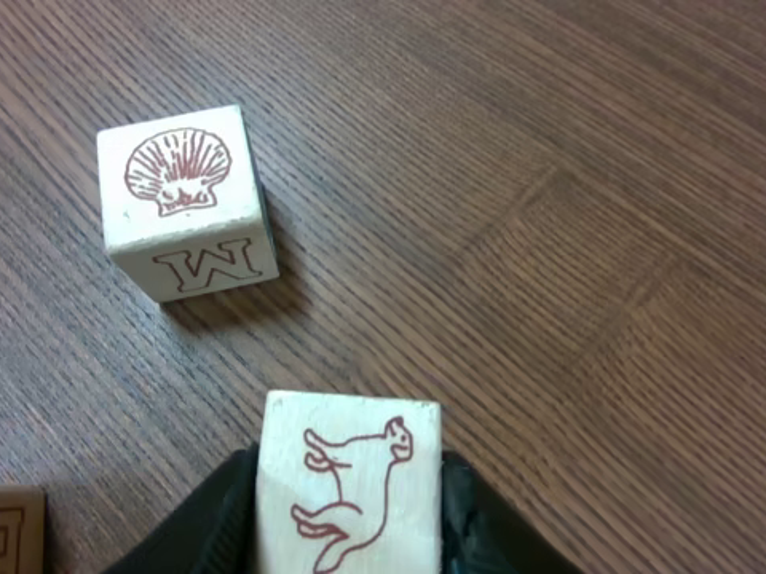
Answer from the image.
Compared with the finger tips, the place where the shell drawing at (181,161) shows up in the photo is higher.
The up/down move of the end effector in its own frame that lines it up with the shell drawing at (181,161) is 5.1 cm up.
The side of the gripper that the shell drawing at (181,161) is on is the left.
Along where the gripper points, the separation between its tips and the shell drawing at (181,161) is 3.2 cm.
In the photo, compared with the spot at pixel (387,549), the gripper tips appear higher.
